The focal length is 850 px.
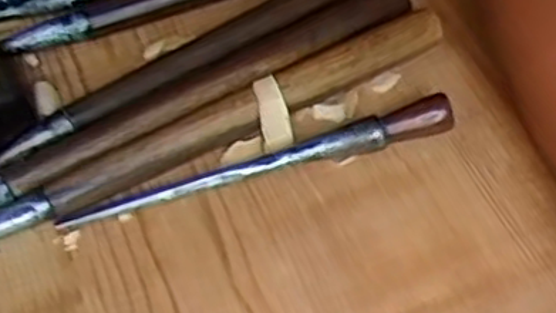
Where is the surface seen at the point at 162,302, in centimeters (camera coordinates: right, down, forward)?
(-3.9, 4.9, 28.6)

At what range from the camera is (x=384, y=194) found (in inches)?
11.97

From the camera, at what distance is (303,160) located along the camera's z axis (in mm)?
309

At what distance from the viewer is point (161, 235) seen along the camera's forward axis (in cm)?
30.2

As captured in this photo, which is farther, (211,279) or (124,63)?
(124,63)

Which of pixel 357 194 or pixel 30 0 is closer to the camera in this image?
pixel 357 194

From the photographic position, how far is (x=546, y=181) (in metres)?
0.300

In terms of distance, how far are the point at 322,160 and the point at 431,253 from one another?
5.3cm

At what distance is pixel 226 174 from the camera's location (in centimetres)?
30.6

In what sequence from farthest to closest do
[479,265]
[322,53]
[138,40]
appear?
[138,40] → [322,53] → [479,265]

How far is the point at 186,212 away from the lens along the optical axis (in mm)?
306

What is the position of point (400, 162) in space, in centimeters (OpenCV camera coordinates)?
(4.5, 0.2, 31.2)

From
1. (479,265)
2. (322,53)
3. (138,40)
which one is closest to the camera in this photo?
(479,265)

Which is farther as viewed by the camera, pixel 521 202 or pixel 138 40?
pixel 138 40

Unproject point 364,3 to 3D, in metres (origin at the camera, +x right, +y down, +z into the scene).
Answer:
(0.035, -0.061, 0.344)

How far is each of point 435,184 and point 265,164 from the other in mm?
61

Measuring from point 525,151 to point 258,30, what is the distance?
0.373 ft

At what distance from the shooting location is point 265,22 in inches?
13.51

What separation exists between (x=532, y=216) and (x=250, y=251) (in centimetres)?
9.7

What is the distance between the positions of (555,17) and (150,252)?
0.156 m

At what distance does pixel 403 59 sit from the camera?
333mm

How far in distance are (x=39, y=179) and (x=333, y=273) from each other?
112 mm

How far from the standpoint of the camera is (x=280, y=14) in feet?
1.128
